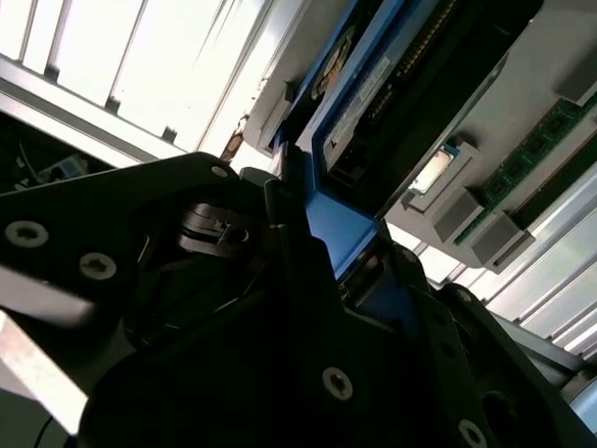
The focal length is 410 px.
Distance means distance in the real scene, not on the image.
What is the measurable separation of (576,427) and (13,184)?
143.3 cm

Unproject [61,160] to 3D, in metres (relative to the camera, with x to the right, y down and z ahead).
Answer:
(-0.688, -0.186, 1.145)

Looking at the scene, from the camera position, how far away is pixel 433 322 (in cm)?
9.4

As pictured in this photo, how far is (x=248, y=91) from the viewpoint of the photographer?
0.251m

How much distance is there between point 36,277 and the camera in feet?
0.198

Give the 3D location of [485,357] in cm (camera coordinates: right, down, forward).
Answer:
(4.8, 3.5, 10.7)

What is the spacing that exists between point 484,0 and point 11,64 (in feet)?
0.871

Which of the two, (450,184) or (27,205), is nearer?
(27,205)

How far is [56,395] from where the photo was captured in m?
0.061

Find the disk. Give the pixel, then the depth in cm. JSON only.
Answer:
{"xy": [398, 84], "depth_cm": 11.9}

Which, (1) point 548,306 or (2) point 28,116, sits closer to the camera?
(2) point 28,116

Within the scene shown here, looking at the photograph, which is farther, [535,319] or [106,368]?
[535,319]

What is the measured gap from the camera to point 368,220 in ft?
0.405

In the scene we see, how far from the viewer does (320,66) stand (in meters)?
0.204

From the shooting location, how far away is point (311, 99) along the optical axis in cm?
20.0

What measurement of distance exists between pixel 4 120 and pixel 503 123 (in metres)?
1.282

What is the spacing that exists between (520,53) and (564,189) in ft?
0.300

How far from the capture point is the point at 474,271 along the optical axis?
12.72 inches
